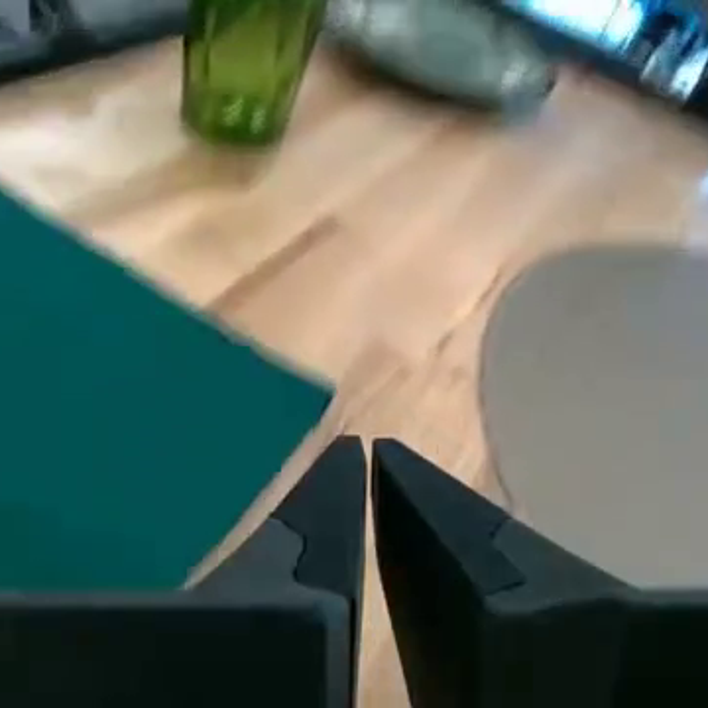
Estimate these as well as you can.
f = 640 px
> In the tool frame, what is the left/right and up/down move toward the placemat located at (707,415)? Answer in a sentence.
The gripper should go 178 millimetres to the right and 75 millimetres down.
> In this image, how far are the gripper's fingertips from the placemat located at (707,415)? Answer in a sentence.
I estimate 267 millimetres.
